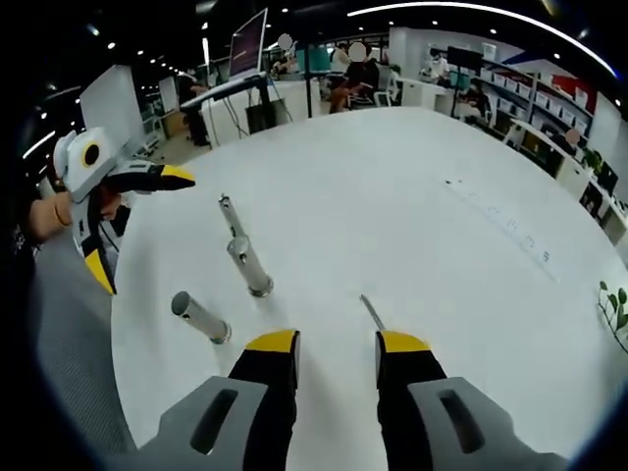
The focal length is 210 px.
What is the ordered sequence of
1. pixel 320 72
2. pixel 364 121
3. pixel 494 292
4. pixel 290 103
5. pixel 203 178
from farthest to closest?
1. pixel 290 103
2. pixel 320 72
3. pixel 364 121
4. pixel 203 178
5. pixel 494 292

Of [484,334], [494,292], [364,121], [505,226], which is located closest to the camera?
[484,334]

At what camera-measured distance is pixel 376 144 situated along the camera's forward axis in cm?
41.9

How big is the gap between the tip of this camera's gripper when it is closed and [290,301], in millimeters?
71

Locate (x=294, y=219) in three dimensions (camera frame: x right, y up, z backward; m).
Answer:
(-0.041, 0.026, -0.262)

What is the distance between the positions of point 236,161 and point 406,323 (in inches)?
17.08

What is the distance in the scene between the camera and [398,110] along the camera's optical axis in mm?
680

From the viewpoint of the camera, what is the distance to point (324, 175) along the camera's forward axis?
0.33 metres

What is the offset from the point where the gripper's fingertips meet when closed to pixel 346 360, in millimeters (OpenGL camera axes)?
(12, -36, -22)

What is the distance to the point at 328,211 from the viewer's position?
269 mm

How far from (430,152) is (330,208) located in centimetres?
30.1

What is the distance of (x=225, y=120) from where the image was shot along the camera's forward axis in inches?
62.33

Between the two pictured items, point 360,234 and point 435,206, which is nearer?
point 360,234

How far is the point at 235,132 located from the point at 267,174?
1.85 meters

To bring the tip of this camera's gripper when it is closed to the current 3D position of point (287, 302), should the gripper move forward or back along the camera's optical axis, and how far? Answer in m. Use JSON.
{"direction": "forward", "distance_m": 0.060}

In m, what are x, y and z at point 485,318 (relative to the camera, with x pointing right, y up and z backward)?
(0.160, -0.080, -0.154)

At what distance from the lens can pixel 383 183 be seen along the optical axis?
12.22 inches

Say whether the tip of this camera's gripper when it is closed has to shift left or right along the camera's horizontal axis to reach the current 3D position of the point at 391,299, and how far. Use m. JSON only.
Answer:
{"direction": "right", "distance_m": 0.055}

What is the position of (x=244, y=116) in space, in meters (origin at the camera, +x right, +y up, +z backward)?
(-0.803, 1.200, -1.648)

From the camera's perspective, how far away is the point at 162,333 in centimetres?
15.5

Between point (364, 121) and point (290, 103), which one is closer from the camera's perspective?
point (364, 121)

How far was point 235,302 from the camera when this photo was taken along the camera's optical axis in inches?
7.28

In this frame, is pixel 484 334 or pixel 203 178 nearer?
pixel 484 334

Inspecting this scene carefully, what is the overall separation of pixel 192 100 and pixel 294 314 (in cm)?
59.2

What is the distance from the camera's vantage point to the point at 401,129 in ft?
1.66

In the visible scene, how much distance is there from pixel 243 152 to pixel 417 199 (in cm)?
38.9

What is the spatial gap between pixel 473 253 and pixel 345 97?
2371 millimetres
